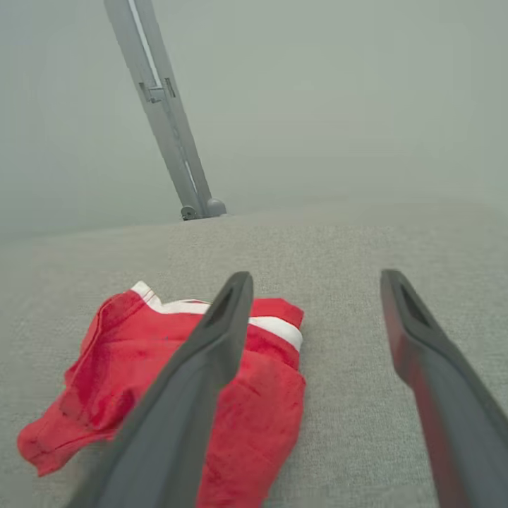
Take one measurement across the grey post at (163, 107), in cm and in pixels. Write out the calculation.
Physical size ≈ 7.0 cm
Opposite edges: (146, 113), (181, 101)
Size in the image = sqrt((181 - 146)^2 + (113 - 101)^2) = 37 px
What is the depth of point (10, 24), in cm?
54.5
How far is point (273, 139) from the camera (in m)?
0.697
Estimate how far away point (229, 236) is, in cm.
43.6
